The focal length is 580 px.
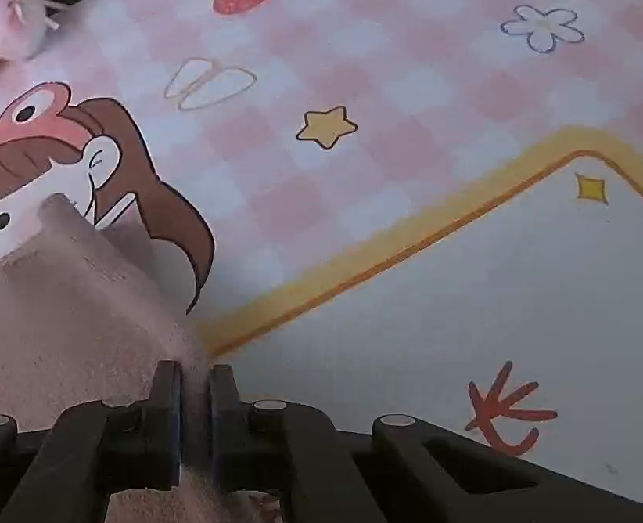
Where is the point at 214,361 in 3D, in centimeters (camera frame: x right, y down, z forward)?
(-3.4, 3.2, 18.5)

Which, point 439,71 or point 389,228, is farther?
point 439,71

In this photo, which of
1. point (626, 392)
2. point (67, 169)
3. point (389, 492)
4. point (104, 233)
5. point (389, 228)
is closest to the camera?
point (389, 492)

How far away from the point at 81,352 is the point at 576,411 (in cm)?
14.3

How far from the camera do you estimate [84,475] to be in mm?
70

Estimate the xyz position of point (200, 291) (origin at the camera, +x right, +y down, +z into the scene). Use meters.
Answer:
(-0.042, 0.011, 0.202)

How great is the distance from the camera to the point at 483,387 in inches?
6.48

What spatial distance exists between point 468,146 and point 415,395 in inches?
4.02

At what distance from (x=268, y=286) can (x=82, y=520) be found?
0.140 meters

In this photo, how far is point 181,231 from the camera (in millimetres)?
220

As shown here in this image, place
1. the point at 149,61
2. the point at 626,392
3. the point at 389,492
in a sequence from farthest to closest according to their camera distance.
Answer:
the point at 149,61
the point at 626,392
the point at 389,492

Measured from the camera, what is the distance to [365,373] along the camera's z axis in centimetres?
17.4

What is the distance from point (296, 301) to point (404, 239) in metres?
0.043

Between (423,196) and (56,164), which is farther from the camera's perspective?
(56,164)

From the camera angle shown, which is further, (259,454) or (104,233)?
(104,233)

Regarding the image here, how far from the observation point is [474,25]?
26.5cm

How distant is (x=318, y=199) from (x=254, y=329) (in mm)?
57

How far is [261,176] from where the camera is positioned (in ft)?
0.756

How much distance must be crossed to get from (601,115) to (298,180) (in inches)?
5.13

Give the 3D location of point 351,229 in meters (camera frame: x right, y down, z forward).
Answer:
(0.011, -0.011, 0.207)

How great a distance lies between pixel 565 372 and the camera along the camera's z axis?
16.2 centimetres

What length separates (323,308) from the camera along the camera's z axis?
19.0 cm

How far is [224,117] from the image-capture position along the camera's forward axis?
0.843 feet
